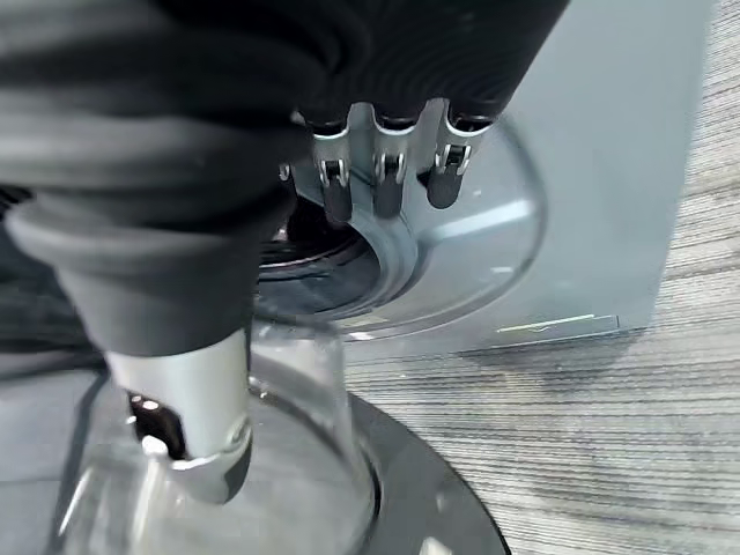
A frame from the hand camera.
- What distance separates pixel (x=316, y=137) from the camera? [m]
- 0.117 metres
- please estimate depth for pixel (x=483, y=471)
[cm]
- 55.4 centimetres
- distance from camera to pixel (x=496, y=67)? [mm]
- 67 millimetres
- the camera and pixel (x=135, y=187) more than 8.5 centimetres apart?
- no
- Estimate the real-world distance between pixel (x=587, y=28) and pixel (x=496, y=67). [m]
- 0.067 metres
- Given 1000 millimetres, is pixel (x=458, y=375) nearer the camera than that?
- yes
